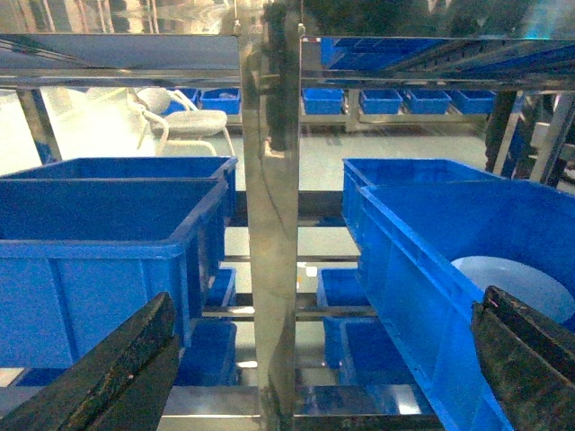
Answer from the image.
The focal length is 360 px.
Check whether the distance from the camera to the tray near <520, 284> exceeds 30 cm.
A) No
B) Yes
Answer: B
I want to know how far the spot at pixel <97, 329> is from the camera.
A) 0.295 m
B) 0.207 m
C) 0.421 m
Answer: C
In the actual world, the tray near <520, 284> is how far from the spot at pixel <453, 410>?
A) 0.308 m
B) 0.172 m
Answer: A
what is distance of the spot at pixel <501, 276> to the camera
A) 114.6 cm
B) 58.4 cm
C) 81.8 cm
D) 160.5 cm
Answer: B
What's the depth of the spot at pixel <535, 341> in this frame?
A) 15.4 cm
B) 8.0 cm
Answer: B
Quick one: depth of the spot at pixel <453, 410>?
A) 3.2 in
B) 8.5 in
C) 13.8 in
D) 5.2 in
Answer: C
